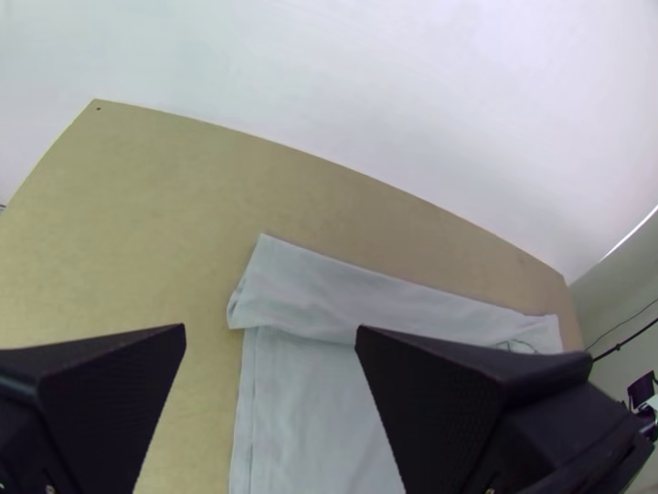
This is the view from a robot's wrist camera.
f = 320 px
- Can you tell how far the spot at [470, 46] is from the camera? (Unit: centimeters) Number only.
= 34.8
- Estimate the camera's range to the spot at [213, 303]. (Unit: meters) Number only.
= 0.281
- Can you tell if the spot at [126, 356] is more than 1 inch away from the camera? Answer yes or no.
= Yes
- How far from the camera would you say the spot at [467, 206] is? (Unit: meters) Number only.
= 0.599
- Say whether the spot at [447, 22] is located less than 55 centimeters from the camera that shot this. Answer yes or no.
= Yes
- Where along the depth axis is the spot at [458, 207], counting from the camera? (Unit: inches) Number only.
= 23.6
